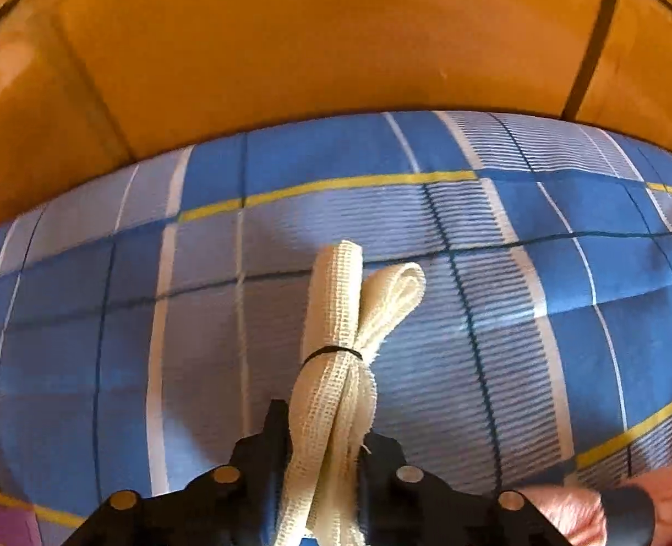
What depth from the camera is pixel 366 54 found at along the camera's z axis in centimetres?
18.0

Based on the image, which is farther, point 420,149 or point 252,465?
point 420,149

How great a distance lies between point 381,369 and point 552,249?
11.1 centimetres

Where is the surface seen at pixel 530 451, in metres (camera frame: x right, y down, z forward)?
(0.080, 0.068, 0.105)

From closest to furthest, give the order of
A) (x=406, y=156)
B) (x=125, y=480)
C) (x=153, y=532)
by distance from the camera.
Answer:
(x=153, y=532) → (x=125, y=480) → (x=406, y=156)

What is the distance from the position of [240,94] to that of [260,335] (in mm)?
157

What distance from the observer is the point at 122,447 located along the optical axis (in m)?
0.109

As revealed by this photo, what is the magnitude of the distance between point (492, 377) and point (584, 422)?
0.176 ft

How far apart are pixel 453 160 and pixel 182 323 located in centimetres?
16.7

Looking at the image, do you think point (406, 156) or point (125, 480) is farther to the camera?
point (406, 156)

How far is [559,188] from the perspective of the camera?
0.172 m

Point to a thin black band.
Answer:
[334, 349]

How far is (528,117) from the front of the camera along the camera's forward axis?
211 millimetres

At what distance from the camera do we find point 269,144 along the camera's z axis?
7.56 inches

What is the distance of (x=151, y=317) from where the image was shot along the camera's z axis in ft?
0.456

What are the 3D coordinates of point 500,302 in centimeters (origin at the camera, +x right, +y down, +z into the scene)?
(7.3, 1.1, 13.7)

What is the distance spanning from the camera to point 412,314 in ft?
0.447

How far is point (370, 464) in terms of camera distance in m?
0.078
